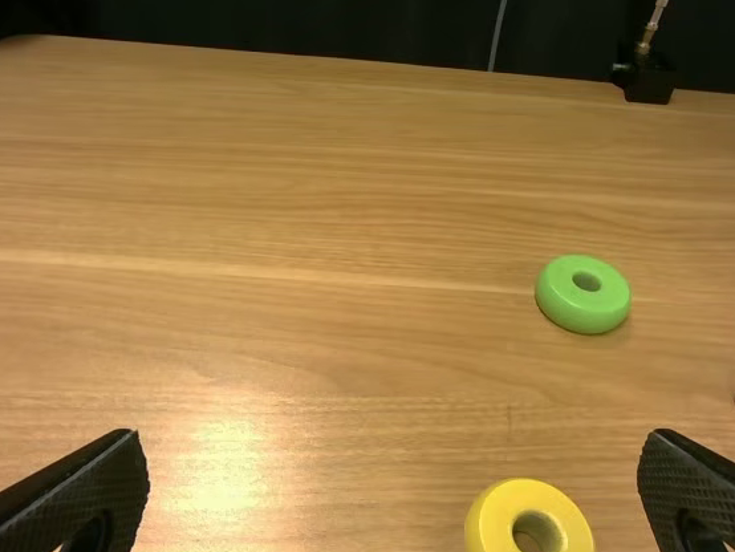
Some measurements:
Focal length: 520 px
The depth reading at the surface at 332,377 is two hundred fifty-eight millimetres.
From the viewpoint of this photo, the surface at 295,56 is five hundred seventy-four millimetres away.
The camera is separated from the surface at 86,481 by seventy millimetres.
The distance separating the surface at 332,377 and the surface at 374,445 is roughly forty-two millimetres.
